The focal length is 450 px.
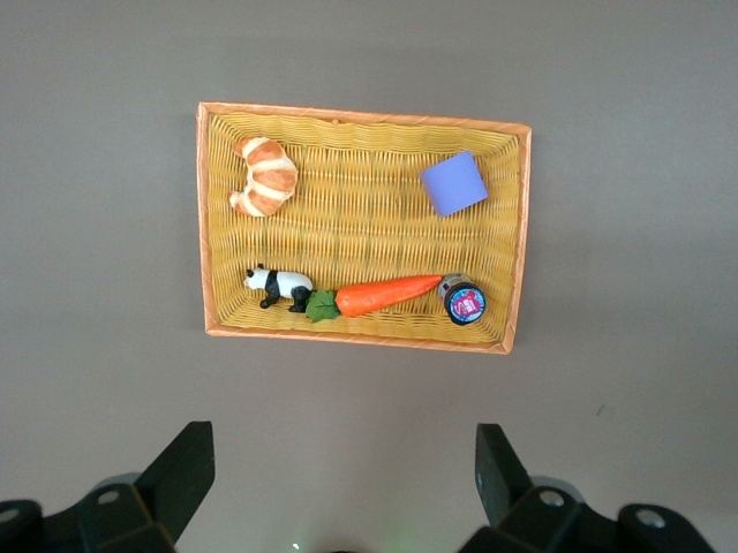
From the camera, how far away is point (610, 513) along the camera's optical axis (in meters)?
0.688

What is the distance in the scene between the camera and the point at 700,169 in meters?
0.594

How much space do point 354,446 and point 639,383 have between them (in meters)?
0.430

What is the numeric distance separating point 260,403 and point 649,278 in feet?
1.918

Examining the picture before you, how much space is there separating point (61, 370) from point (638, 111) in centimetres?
87.9

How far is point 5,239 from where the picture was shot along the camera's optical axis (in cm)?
61.1

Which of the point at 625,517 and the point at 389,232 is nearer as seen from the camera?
the point at 625,517

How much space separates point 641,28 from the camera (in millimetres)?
563

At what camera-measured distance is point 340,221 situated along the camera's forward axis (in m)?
0.604

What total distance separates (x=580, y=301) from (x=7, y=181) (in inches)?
31.56

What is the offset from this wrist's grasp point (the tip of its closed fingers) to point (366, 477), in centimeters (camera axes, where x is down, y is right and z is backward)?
(23.6, 0.0, -51.3)

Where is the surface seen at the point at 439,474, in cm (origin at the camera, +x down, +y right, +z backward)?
(29.3, 10.2, -67.6)

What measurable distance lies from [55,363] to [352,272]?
1.486ft

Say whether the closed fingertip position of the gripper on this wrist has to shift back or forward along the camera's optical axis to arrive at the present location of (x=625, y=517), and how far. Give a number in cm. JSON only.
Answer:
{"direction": "back", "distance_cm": 6.7}

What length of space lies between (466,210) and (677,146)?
29.3cm

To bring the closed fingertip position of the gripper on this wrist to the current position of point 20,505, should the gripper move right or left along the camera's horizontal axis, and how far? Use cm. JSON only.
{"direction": "left", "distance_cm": 7.1}

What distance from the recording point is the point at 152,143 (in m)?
0.588

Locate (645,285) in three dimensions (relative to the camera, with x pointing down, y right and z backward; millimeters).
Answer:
(5, 383, -623)

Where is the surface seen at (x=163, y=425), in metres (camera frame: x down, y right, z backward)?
(0.215, -0.312, -0.662)

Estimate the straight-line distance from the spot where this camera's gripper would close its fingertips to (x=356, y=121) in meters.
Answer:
0.444

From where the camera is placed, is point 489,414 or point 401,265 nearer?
point 401,265

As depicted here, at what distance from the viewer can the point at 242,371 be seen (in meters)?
0.646

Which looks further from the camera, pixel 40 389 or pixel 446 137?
pixel 40 389

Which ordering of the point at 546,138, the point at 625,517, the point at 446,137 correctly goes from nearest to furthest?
1. the point at 625,517
2. the point at 446,137
3. the point at 546,138

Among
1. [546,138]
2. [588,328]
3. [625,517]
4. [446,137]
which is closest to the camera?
[625,517]

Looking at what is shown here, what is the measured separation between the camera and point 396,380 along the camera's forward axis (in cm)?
64.9

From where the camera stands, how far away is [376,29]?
56.3 cm
